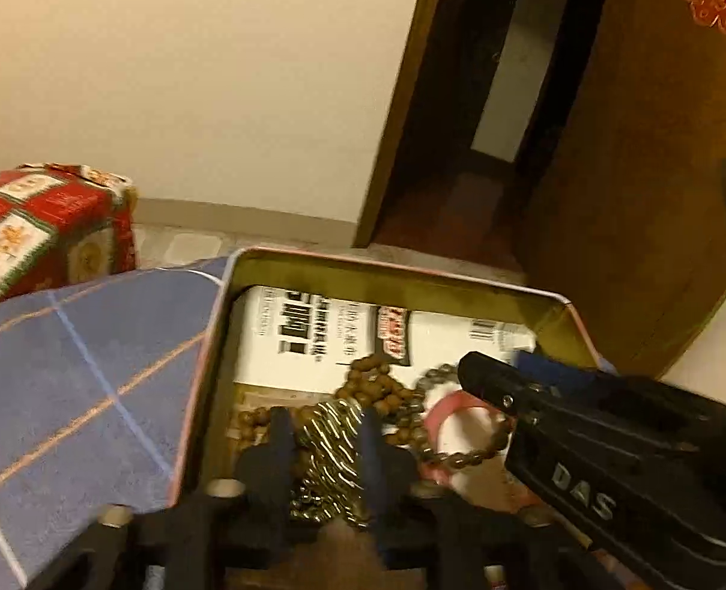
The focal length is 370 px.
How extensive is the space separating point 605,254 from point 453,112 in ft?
6.345

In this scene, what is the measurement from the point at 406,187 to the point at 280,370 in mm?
1954

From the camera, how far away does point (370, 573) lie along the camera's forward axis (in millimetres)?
115

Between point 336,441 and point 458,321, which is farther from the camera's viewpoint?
point 458,321

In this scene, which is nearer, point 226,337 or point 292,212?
point 226,337

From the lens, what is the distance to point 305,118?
3.514ft

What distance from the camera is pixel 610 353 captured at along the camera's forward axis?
1018mm

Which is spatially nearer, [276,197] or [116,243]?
[116,243]

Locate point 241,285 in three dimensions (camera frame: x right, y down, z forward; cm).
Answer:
(-6.1, -0.5, 17.9)

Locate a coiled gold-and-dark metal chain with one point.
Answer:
[334,443]

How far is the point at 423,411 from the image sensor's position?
17.3cm

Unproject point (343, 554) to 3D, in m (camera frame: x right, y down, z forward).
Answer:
(-0.005, 0.101, 0.118)

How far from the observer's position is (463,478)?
0.153m

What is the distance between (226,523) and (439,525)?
4.7 cm

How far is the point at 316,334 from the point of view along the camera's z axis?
0.192 metres

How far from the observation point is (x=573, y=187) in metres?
1.285

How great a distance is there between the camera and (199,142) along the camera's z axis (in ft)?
3.500

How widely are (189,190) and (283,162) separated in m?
0.355
